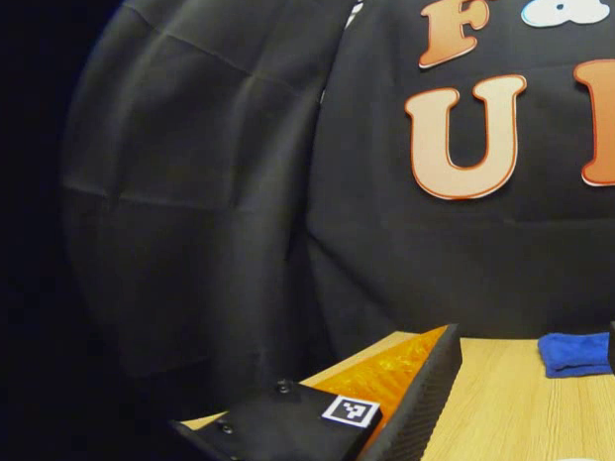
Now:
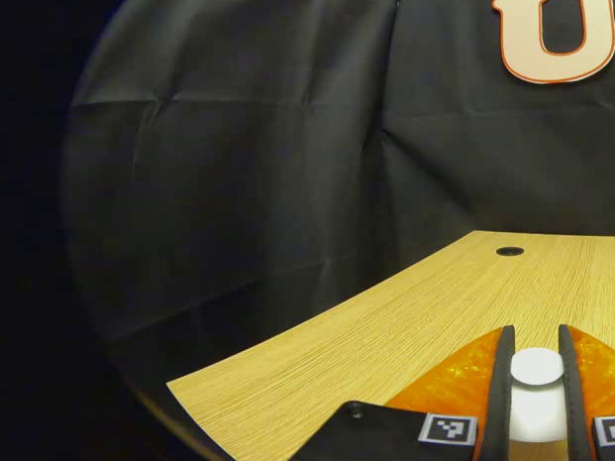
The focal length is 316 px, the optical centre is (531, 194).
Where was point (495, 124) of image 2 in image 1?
[406, 234]
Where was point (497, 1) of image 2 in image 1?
[409, 104]
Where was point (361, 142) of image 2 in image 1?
[287, 246]
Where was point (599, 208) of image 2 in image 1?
[506, 316]
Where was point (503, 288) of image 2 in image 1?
hidden
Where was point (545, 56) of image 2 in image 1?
[450, 169]
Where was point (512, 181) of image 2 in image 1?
[424, 290]
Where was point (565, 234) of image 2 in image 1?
[478, 339]
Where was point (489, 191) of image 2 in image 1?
[404, 297]
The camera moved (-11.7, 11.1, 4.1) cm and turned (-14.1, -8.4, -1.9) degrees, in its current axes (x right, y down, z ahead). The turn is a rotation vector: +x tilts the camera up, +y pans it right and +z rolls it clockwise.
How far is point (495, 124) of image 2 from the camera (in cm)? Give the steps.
Same point in image 1: (406, 234)
Lens distortion: too large to triangulate
Estimated depth ≈ 76.5 cm
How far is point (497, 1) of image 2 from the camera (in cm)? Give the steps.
Same point in image 1: (409, 104)
Lens distortion: too large to triangulate
Estimated depth ≈ 71.8 cm
